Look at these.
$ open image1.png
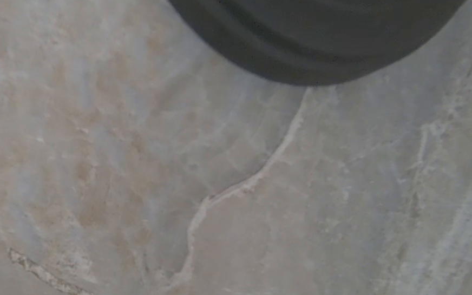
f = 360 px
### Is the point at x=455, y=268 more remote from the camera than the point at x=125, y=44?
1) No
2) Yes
2

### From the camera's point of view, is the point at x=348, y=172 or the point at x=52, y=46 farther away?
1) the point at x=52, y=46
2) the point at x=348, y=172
2

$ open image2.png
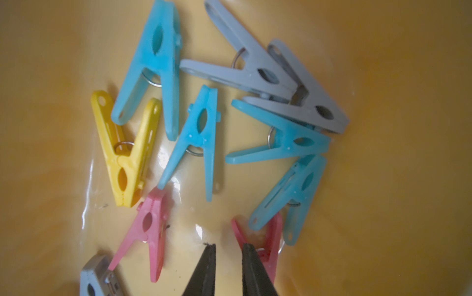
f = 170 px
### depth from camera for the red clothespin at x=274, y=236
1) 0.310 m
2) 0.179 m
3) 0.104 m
3

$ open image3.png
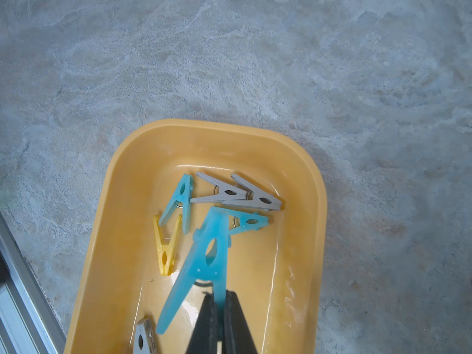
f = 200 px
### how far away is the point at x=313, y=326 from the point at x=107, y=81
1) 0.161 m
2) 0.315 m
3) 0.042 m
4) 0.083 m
2

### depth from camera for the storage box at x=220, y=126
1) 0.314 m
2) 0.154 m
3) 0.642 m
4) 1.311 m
2

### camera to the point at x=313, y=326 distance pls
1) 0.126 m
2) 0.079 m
1

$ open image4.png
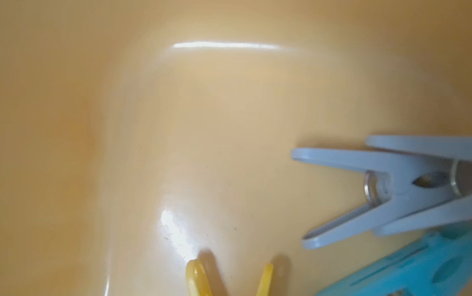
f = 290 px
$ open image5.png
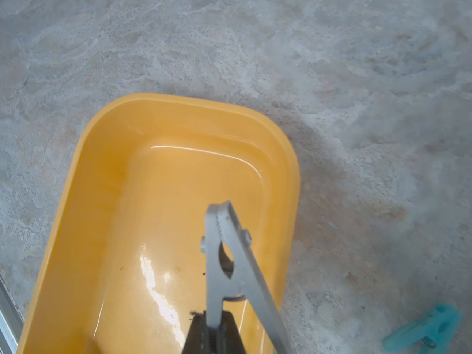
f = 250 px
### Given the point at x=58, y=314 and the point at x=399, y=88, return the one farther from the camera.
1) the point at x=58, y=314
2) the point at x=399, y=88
2

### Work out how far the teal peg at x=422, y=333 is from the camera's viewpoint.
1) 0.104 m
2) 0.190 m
2

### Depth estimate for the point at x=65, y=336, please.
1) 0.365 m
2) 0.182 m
2

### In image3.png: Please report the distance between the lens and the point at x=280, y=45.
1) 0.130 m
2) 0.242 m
2

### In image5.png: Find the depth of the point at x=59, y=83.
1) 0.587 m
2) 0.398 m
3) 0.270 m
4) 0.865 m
3

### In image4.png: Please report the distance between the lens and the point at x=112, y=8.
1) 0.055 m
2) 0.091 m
2

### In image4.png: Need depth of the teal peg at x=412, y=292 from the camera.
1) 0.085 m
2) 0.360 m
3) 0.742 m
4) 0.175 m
1

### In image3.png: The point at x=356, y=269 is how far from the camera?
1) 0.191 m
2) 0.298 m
1

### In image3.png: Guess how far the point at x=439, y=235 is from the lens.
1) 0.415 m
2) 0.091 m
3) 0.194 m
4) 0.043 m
3

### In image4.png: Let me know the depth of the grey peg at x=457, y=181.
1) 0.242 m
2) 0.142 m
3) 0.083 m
3

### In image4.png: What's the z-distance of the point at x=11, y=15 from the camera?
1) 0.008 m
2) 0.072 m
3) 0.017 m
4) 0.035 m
2

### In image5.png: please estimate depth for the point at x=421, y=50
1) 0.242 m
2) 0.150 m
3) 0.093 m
1

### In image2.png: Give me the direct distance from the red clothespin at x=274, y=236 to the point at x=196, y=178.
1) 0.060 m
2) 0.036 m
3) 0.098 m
1

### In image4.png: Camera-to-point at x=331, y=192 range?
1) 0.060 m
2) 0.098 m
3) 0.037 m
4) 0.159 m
2

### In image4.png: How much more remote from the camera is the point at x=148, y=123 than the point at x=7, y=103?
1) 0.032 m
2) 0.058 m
1

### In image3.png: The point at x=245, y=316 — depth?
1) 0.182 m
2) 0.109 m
1

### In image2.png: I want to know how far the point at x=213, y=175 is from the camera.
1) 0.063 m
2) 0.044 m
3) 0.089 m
3

